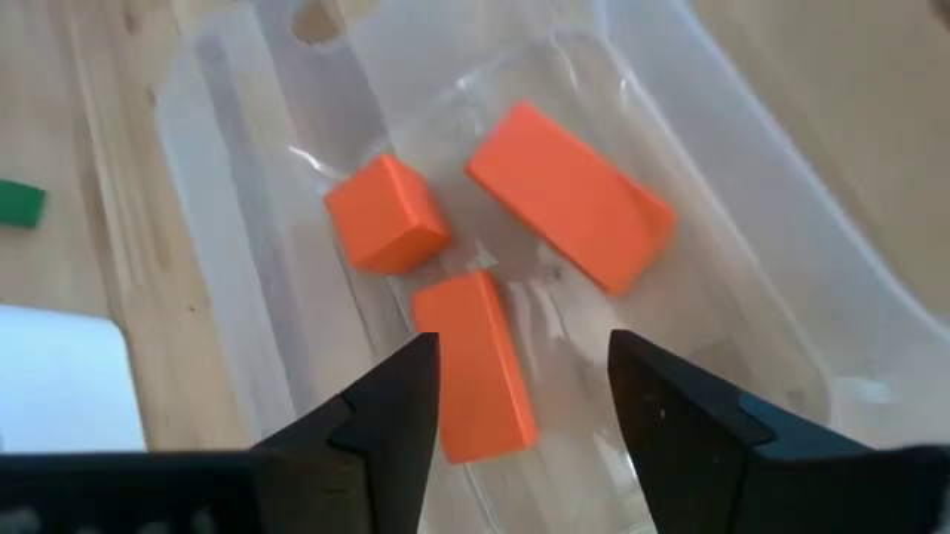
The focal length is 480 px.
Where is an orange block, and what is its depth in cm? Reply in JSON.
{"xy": [601, 220], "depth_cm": 14.0}
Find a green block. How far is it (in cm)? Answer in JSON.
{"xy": [21, 198], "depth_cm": 29.0}
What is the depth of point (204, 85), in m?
0.259
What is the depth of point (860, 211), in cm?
15.0
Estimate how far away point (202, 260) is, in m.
0.241
